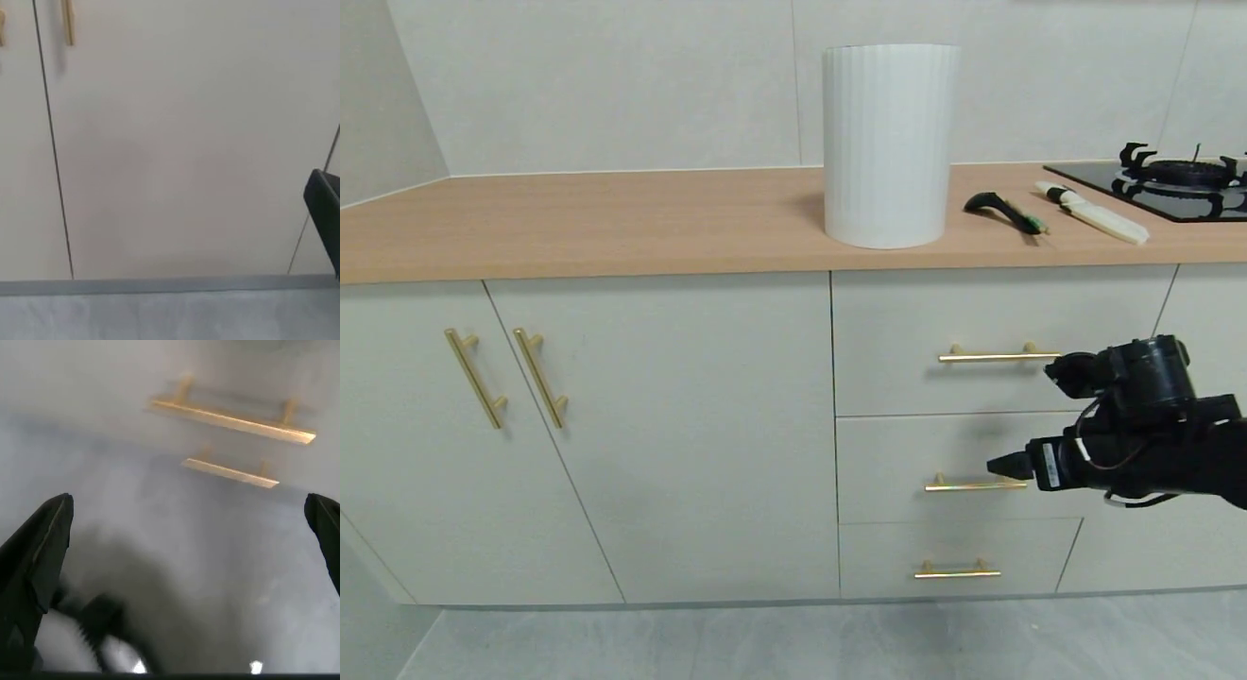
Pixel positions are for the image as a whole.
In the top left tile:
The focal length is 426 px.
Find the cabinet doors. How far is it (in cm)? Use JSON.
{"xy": [200, 122], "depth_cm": 56.9}
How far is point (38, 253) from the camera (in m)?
0.725
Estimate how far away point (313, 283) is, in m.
0.861
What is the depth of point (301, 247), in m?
0.734
